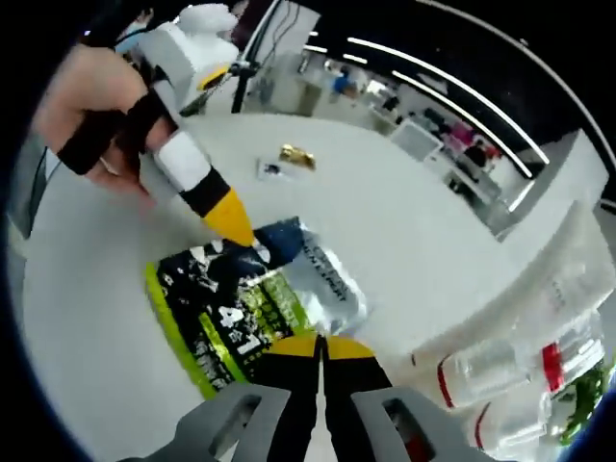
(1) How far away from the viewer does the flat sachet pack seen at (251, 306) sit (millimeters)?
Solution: roughly 132mm
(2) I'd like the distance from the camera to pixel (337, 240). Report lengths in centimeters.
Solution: roughly 22.3cm
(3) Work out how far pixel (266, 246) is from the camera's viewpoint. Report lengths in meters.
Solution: roughly 0.160m
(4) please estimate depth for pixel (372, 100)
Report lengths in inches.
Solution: roughly 95.5in
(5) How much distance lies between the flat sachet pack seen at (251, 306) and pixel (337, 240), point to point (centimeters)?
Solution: roughly 12.2cm
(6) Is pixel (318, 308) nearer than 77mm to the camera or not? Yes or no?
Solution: no
